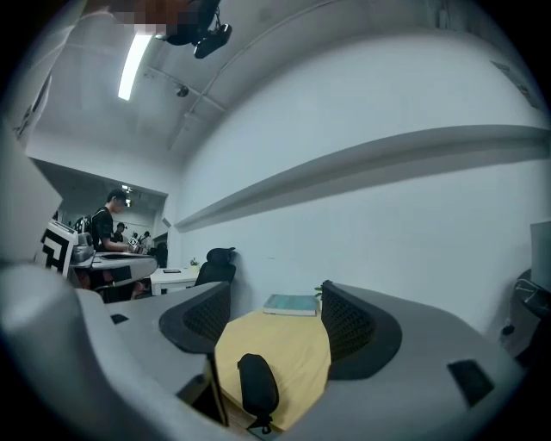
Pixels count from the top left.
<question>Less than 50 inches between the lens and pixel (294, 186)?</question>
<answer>yes</answer>
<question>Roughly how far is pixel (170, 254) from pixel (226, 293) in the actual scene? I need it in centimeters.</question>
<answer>I get 294.1 centimeters.</answer>
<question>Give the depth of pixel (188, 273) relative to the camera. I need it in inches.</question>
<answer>Close to 51.1 inches.</answer>
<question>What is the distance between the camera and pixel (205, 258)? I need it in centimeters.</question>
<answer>I'd estimate 146.8 centimeters.</answer>
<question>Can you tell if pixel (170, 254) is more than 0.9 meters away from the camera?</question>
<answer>yes</answer>
